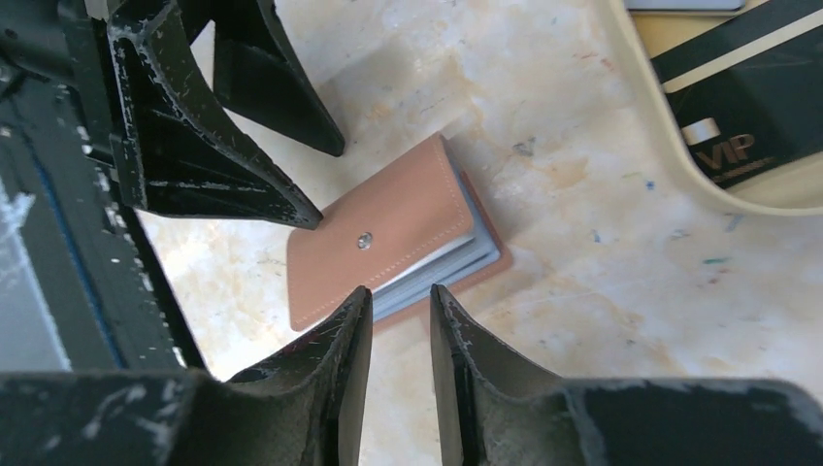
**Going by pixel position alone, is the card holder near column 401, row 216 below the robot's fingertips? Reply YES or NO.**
NO

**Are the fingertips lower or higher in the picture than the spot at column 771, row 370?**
higher

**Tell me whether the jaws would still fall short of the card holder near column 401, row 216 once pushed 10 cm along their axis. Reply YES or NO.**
NO

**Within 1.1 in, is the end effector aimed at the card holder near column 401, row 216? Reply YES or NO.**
YES

